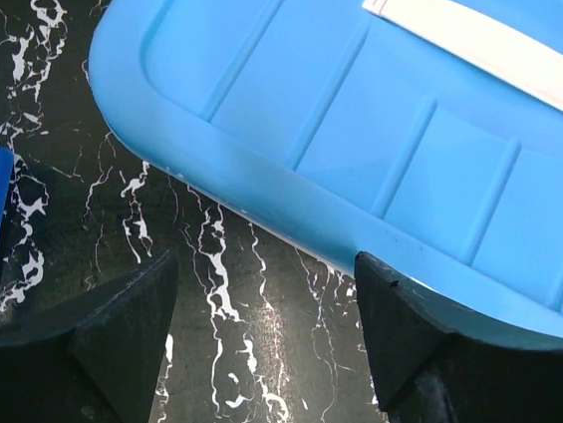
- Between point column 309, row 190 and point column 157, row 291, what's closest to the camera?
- point column 157, row 291
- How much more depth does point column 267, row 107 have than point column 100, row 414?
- 3.8 inches
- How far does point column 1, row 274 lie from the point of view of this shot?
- 11.9 inches
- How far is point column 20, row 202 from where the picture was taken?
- 12.2 inches
